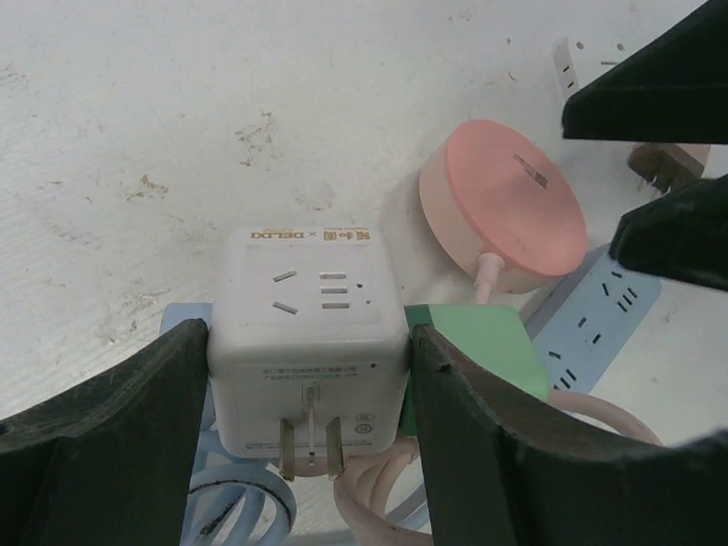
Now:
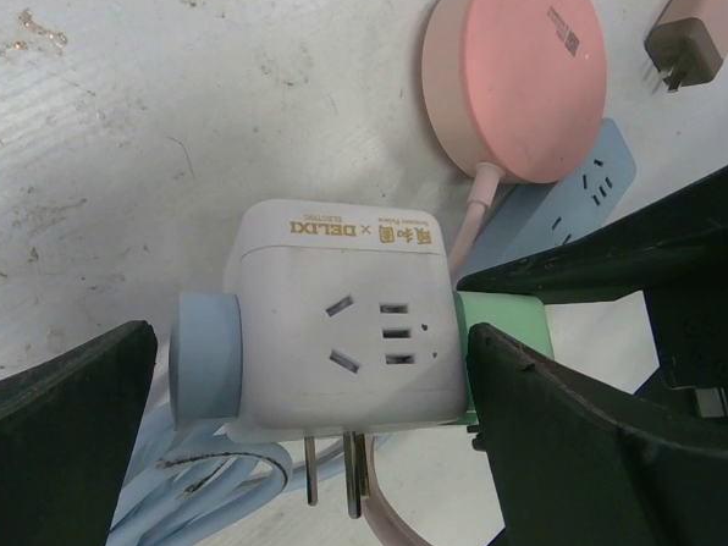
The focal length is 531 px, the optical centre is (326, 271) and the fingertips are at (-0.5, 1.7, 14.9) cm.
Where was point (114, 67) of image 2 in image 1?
[196, 204]
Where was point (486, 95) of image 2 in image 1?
[474, 198]
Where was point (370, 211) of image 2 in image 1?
[320, 226]
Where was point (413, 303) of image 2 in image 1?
[351, 273]
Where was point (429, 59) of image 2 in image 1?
[424, 185]
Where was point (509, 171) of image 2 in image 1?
[508, 258]
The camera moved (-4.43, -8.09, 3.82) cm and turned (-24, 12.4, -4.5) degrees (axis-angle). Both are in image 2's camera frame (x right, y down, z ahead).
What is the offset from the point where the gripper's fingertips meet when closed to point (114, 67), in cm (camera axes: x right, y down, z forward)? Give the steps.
In image 1: (196, 204)
Lens distortion: small
With the camera's turn undone = (196, 204) rotated by (24, -12.4, 4.5) degrees = (45, -90)
Parallax in y = -90 - 67 = -157 px
Pixels from centre = -90 - 271 = -361 px
Depth = (focal length · move down - pixels from centre · move ahead) / parallax = (531 · (-8.09) - (-361) · 3.82) / (-157) = (-4295.79 - (-1379.02)) / (-157) = -2916.77 / (-157) = 18.6 cm
Right of the camera = (x - centre x) · depth / focal length = (114 - 326) · 18.6 / 531 = -7.4 cm
Down from the camera = (y - centre y) · depth / focal length = (67 - 271) · 18.6 / 531 = -7.1 cm
Offset = (right, down, depth) - fingertips = (-7.4, -7.1, 18.6) - (-0.5, 1.7, 14.9) = (-6.9, -8.8, 3.7) cm
Between the fingers? no
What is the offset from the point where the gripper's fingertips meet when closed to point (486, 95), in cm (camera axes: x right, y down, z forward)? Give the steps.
In image 1: (474, 198)
Lens distortion: small
With the camera's turn undone = (474, 198) rotated by (24, -12.4, 4.5) degrees = (383, -41)
Parallax in y = -41 - 95 = -136 px
Pixels from centre = -41 - 271 = -312 px
Depth = (focal length · move down - pixels from centre · move ahead) / parallax = (531 · (-8.09) - (-312) · 3.82) / (-136) = (-4295.79 - (-1191.84)) / (-136) = -3103.95 / (-136) = 22.8 cm
Right of the camera = (x - centre x) · depth / focal length = (486 - 326) · 22.8 / 531 = 6.9 cm
Down from the camera = (y - centre y) · depth / focal length = (95 - 271) · 22.8 / 531 = -7.6 cm
Offset = (right, down, depth) - fingertips = (6.9, -7.6, 22.8) - (-0.5, 1.7, 14.9) = (7.4, -9.3, 7.9) cm
Between the fingers? no
